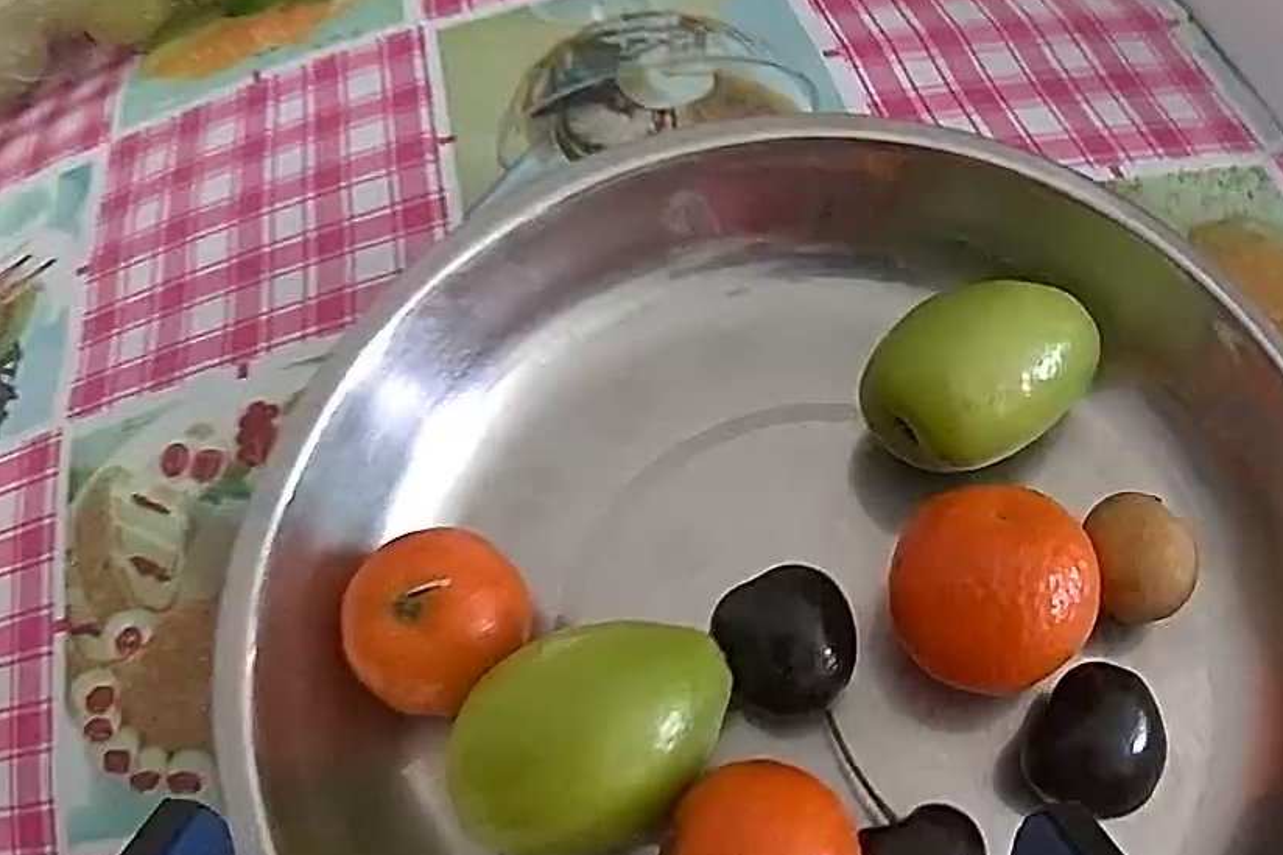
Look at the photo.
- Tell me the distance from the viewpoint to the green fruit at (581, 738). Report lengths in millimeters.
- 156 millimeters
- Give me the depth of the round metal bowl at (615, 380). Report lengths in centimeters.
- 21.8 centimeters
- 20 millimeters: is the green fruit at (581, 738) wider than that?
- yes
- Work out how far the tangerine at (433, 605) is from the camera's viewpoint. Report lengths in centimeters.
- 17.4 centimeters
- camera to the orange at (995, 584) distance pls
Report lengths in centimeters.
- 15.5 centimeters
